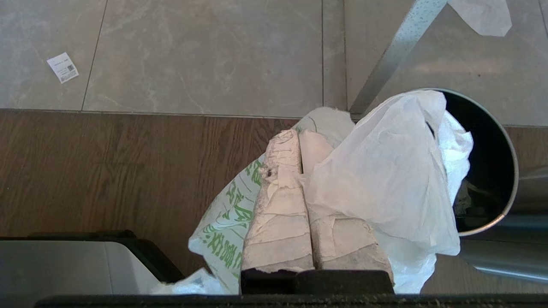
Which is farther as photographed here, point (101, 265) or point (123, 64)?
point (123, 64)

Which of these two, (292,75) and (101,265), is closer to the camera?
(101,265)

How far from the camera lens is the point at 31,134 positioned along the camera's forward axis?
679mm

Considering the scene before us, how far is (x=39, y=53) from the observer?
73.9 cm

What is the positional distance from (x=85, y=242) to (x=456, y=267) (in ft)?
2.467

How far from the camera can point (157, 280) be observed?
38.6cm

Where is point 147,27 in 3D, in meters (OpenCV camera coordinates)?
(-0.350, -0.348, 0.759)

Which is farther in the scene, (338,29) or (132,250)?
(338,29)

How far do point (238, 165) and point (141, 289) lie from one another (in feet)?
1.097

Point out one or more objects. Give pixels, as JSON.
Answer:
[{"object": "thin crinkly white trash bag", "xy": [385, 183]}]

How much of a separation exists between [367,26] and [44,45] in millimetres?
832

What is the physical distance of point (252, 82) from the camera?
712 mm

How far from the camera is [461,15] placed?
78.2 cm

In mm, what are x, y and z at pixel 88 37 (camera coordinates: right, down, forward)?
(-508, -316, 751)

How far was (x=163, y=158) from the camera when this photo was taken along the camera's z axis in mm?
664

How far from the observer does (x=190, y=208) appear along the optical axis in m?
0.635

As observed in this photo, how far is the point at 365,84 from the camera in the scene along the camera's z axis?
551 mm

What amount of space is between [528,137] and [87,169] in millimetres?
1105
